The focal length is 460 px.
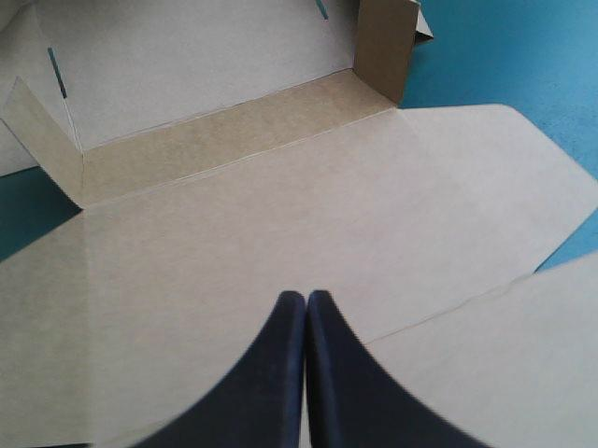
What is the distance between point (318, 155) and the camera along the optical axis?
398 mm

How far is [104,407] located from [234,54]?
1.224 ft

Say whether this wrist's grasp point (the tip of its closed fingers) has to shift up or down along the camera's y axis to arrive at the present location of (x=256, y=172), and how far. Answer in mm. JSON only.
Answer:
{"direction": "up", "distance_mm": 58}

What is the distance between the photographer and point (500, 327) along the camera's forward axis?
280mm

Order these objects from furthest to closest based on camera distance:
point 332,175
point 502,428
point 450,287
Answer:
point 332,175, point 450,287, point 502,428

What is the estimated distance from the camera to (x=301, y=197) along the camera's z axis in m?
0.363

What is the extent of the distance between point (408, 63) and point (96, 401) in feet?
1.150

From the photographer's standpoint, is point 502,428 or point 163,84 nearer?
point 502,428

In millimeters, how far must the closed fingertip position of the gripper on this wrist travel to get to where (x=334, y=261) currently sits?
197

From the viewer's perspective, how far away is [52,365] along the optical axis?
0.900 ft

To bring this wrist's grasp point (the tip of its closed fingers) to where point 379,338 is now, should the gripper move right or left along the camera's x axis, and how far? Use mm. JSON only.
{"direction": "right", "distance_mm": 47}

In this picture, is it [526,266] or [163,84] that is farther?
[163,84]

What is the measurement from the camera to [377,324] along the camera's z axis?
0.931ft

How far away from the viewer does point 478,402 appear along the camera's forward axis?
0.249 m

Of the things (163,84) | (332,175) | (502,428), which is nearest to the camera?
(502,428)

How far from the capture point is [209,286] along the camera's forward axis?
0.308 metres

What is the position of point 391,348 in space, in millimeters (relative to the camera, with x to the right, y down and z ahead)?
(55, 86, 273)

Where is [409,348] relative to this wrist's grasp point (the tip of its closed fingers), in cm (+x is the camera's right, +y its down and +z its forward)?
(6.4, 5.4, 15.0)

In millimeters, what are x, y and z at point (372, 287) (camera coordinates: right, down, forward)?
(48, 56, 302)

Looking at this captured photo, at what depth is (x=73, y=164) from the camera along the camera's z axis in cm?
39.8

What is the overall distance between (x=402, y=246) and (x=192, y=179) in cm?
17.8

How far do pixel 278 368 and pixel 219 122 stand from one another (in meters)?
0.380

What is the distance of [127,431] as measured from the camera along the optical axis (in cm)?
24.6

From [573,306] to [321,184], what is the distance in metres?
0.190

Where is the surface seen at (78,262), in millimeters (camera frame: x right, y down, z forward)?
(-155, 43, 328)

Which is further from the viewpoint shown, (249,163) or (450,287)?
(249,163)

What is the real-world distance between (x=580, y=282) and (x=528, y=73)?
0.263m
